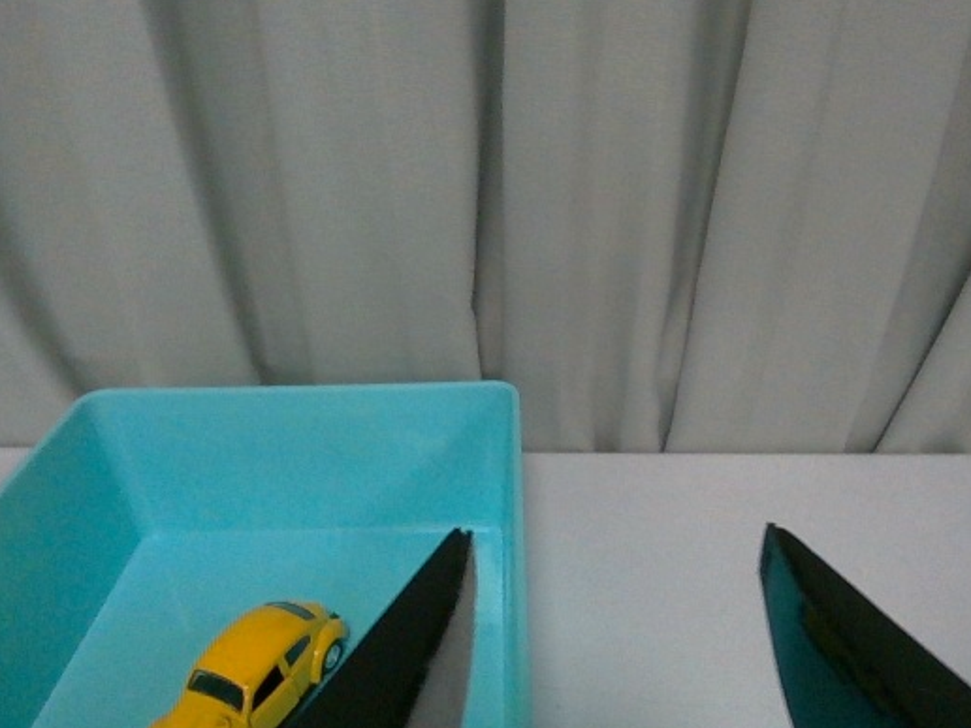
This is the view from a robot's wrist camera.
the yellow beetle toy @ column 238, row 700 depth along approach from the gripper tips = 13.0 cm.
sideways move to the yellow beetle toy @ column 238, row 700 = Left: 13.7 cm.
Up/down (gripper camera) from the gripper axis to the yellow beetle toy @ column 238, row 700 = Down.
